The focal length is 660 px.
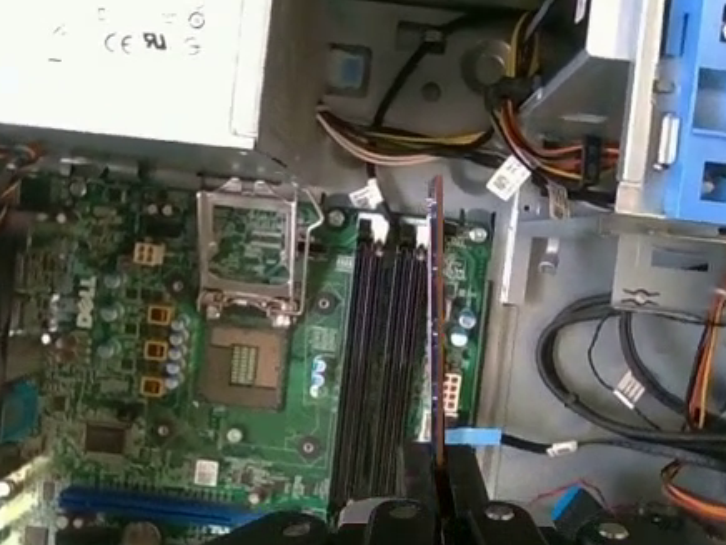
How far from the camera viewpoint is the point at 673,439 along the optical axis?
0.315 m

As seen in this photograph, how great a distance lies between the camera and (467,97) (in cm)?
33.9

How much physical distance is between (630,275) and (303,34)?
17.4 cm

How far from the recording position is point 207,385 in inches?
13.38

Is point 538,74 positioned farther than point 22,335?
No

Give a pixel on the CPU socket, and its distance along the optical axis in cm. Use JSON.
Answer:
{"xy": [245, 360], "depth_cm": 34.1}

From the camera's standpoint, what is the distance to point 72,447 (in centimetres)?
34.9

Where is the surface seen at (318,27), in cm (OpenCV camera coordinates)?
(-2.0, -11.1, 29.6)

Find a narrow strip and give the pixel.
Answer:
[437, 320]

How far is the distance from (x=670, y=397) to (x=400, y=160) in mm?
176

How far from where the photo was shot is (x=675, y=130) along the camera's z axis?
0.587 ft

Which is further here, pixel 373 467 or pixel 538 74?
pixel 373 467

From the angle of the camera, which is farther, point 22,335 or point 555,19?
point 22,335

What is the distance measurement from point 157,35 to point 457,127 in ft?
0.602

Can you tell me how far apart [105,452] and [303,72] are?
221 mm

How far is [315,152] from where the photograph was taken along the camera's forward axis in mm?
318

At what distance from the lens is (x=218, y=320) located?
1.115 ft

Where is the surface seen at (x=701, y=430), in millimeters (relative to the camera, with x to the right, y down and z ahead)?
(163, 76, 309)

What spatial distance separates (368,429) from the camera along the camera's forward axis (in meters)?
0.335
